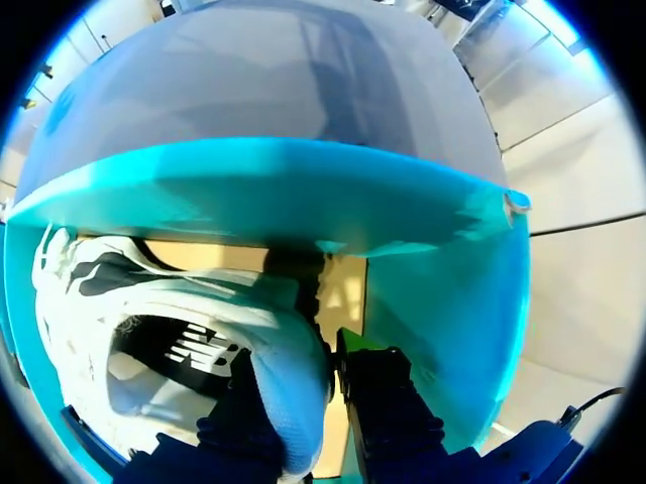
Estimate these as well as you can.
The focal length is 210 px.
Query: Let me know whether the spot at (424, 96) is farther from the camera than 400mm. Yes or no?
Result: no
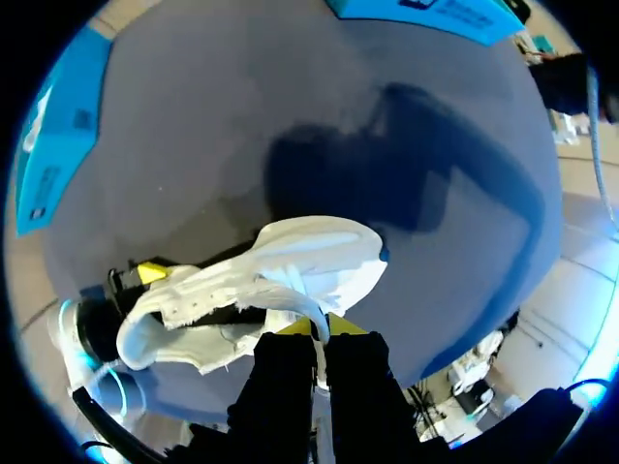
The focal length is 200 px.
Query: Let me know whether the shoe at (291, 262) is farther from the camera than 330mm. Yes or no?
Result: no
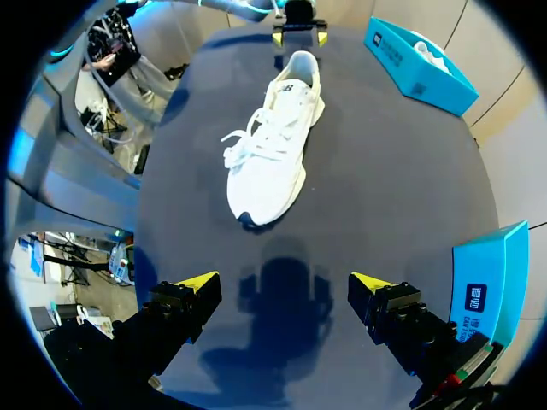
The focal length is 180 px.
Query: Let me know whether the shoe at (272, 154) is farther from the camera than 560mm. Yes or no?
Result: no
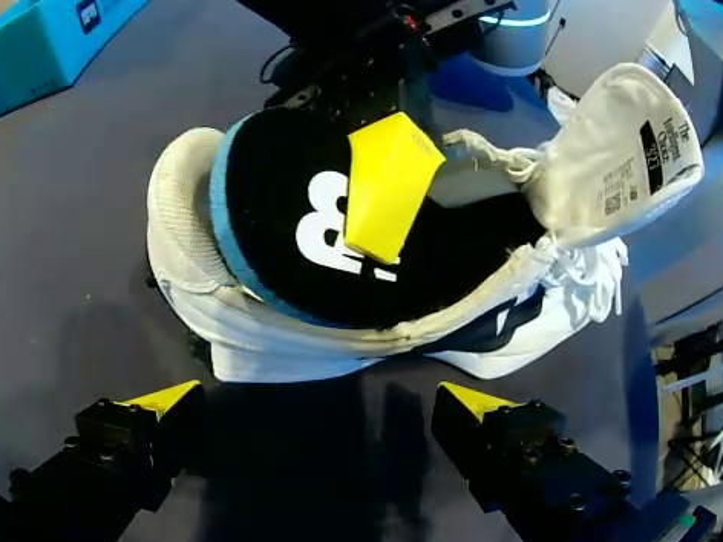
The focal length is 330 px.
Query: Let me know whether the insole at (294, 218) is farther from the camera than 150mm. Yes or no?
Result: no
